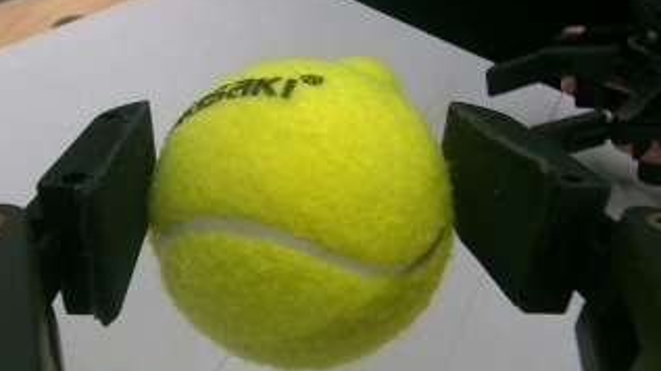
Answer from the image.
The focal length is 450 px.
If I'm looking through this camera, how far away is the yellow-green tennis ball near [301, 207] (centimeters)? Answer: approx. 7.6 centimeters
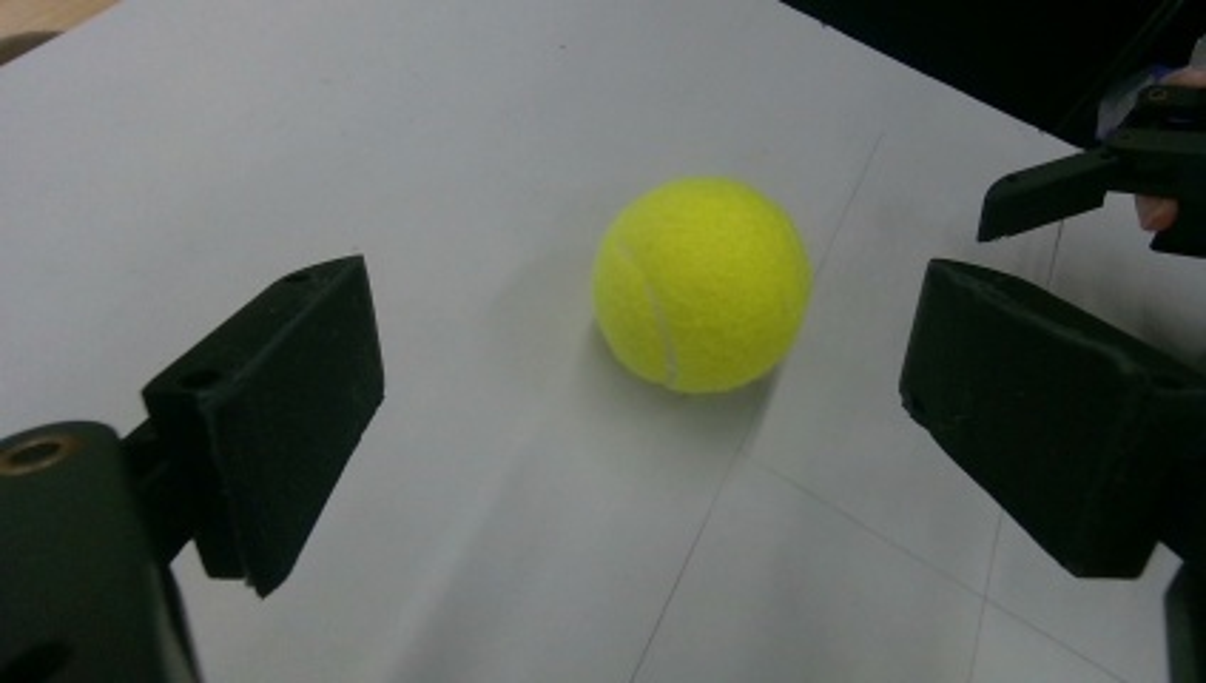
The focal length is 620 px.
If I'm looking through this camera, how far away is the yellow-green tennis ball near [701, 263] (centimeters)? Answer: approx. 16.5 centimeters
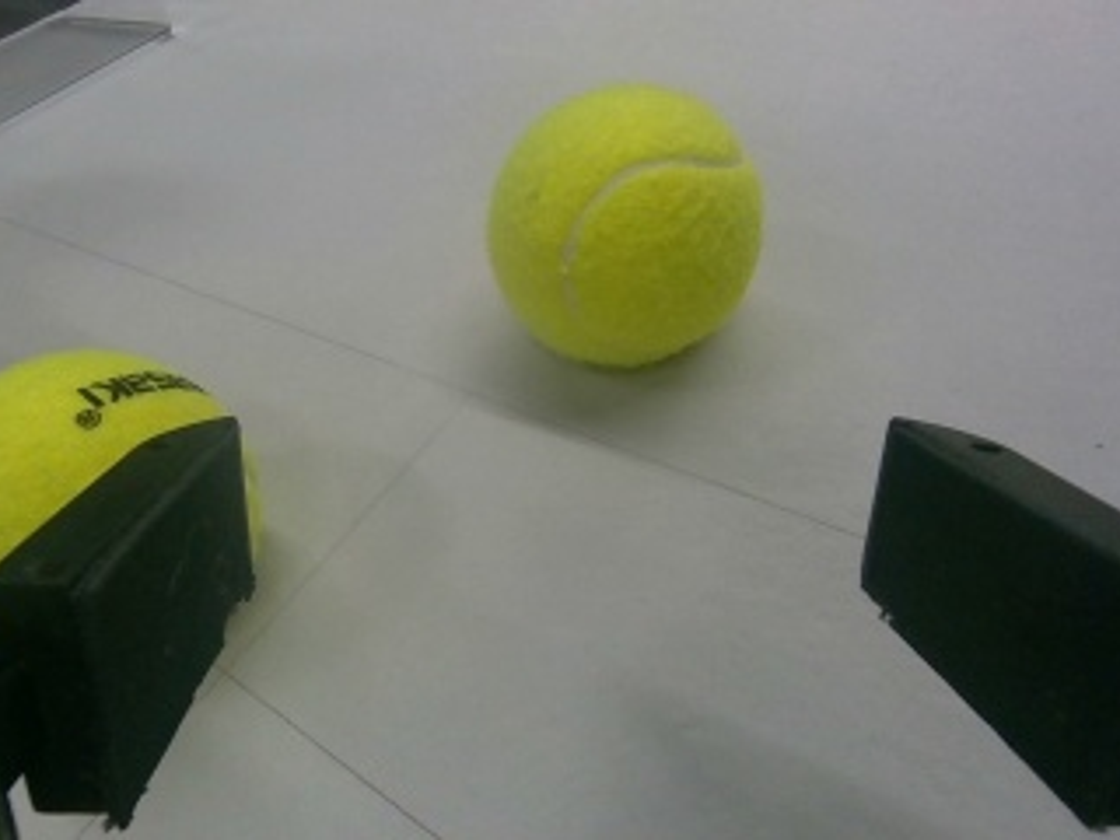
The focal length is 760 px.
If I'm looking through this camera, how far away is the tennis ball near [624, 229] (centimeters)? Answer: approx. 16.1 centimeters
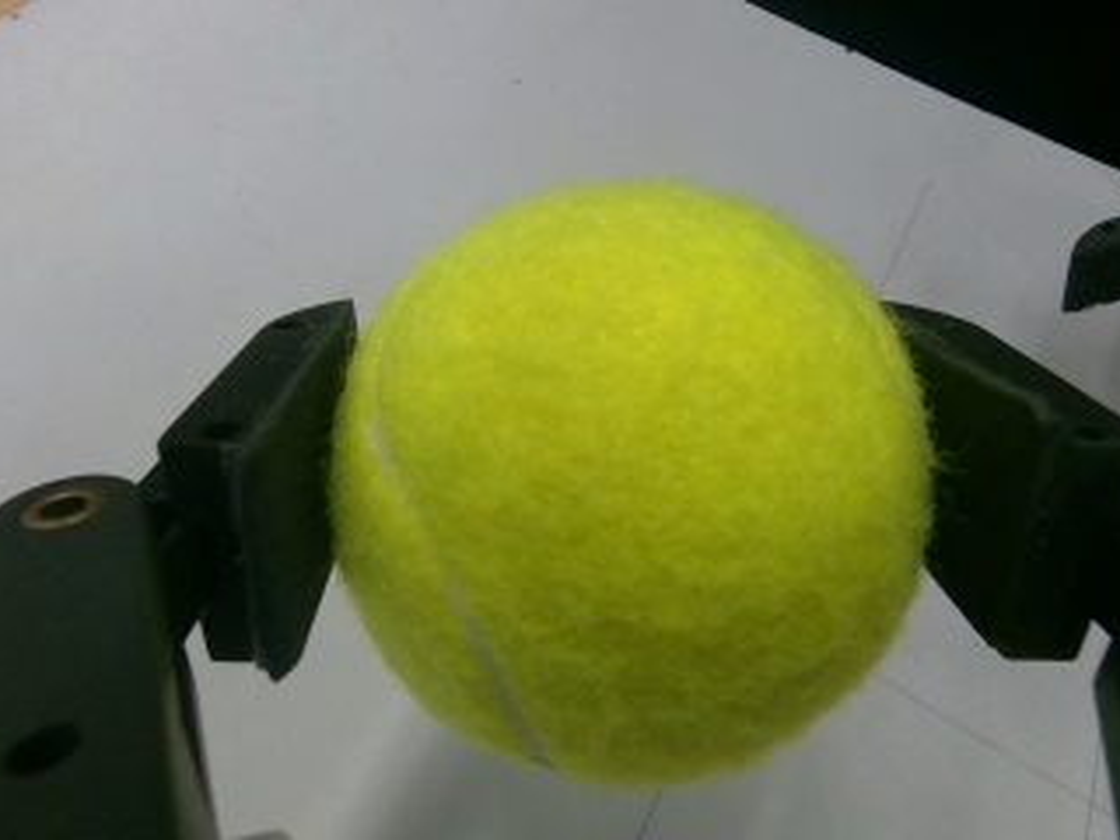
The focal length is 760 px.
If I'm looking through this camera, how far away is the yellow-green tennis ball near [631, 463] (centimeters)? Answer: approx. 7.3 centimeters
